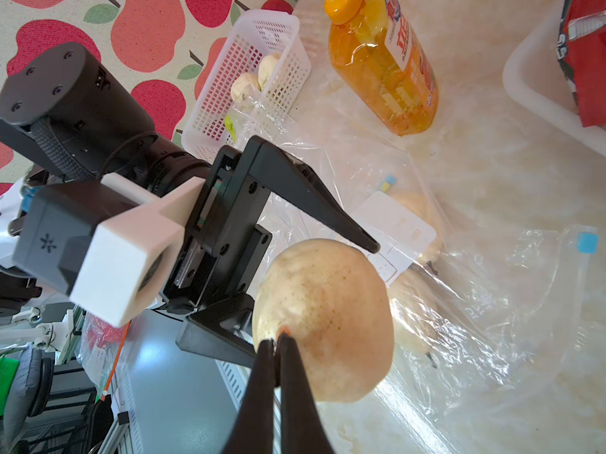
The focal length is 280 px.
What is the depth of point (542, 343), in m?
0.276
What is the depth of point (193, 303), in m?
0.163
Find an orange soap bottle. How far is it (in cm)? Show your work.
Location: (378, 58)
Edge pixels: (330, 58), (406, 21)
Apparent span = sqrt((406 - 330)**2 + (58 - 21)**2) = 85 px
Physical span ~ 9.1 cm
Distance = focal length * physical span / apparent span = 280 * 9.1 / 85 = 30.0 cm
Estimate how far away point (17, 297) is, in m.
0.332
